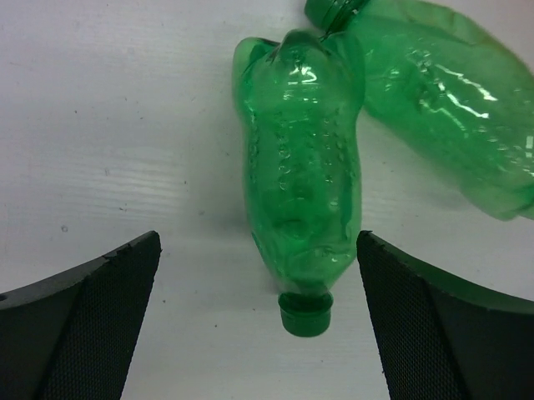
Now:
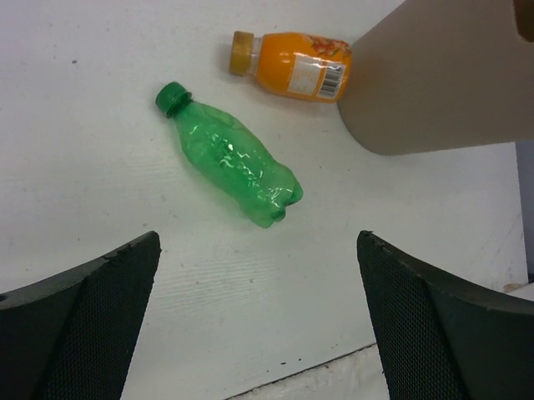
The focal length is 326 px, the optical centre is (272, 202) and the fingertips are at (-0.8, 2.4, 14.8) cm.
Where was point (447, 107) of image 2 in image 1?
out of view
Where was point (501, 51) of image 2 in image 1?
out of view
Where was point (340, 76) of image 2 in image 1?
out of view
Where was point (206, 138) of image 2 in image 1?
[397, 64]
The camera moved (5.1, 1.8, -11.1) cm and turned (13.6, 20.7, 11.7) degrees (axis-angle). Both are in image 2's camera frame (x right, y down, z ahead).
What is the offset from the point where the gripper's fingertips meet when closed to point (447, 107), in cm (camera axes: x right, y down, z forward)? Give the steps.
Match in image 1: out of view, so can't triangulate
Depth by eye ≈ 28.0 cm
Right of the camera ≈ 15.2 cm
Down from the camera ≈ -8.3 cm
Offset = (right, down, depth) − fingertips = (15.2, -8.3, 28.0) − (-0.8, 2.4, 14.8) = (16.0, -10.7, 13.2) cm
Between the fingers? no
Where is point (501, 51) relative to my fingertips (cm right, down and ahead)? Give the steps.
Match in image 1: out of view, so can't triangulate
Depth by eye ≈ 22.3 cm
Right of the camera ≈ 15.9 cm
Down from the camera ≈ -10.5 cm
Offset = (right, down, depth) − fingertips = (15.9, -10.5, 22.3) − (-0.8, 2.4, 14.8) = (16.7, -12.9, 7.5) cm
Between the fingers? no
